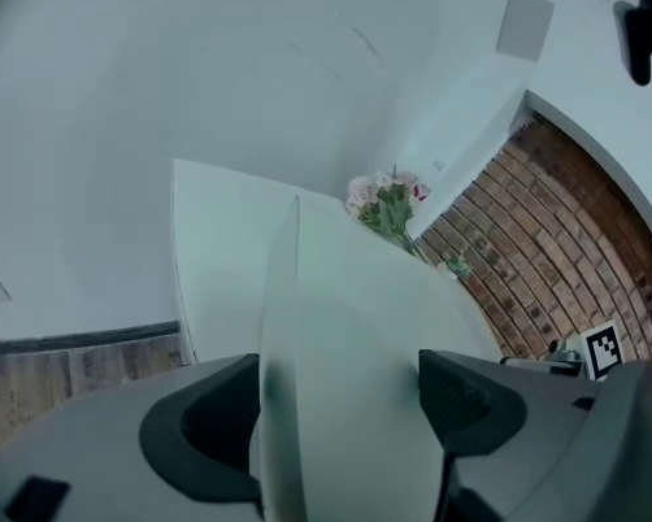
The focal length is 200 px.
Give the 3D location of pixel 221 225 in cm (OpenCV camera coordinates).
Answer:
(-10.9, -3.7, 19.2)

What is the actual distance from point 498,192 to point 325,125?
2.190 ft

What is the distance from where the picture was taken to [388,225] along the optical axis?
416 millimetres

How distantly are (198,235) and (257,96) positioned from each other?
0.283m

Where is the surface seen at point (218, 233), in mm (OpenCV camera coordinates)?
(-106, -27, 183)

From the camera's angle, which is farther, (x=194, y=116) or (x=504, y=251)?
(x=504, y=251)

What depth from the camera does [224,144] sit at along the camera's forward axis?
313 mm

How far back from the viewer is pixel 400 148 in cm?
53.8

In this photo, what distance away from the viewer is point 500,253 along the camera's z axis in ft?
1.842

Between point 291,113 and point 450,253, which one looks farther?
point 450,253

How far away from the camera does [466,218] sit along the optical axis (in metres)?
0.644

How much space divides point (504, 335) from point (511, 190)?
1.816 ft

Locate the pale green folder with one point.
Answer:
[347, 322]

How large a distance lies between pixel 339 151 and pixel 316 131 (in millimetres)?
87

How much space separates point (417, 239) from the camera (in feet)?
2.600

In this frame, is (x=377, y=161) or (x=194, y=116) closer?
(x=194, y=116)

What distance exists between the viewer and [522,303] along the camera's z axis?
0.504 meters

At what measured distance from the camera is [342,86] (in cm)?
32.5
